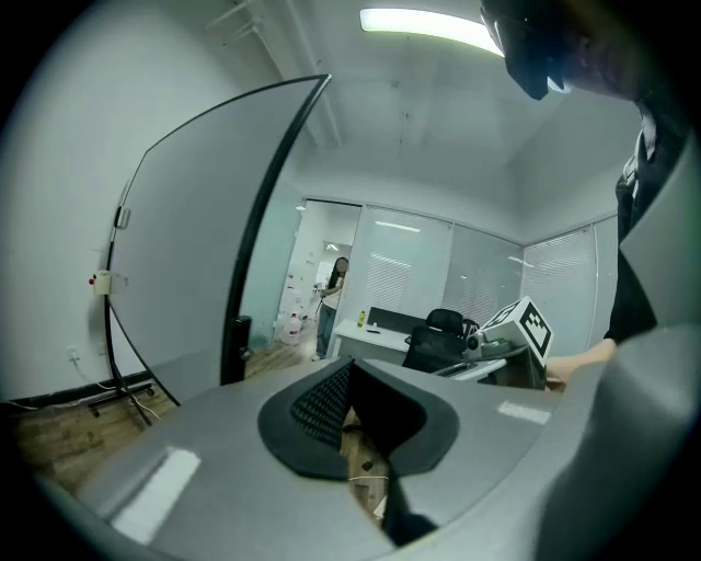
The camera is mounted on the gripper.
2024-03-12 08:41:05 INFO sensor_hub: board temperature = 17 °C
camera to the spot seen at 439,334 distance pls
[feet] Return JSON.
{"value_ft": 4.3}
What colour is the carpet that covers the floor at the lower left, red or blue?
Neither
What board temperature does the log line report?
The log line reports a board temperature of 17 °C.
Find the distance between the person seen at 331,297 and the camera. [feet] Return JSON.
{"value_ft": 7.5}
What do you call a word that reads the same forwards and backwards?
A word that reads the same in both directions is called a palindrome.
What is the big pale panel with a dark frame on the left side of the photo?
It is a whiteboard on a stand.
What is the distance between the spot seen at 439,334 and the person seen at 331,297, measured point to point? [feet] Return JSON.
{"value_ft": 4.8}
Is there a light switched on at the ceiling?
Yes, a long bright light is on at the ceiling.
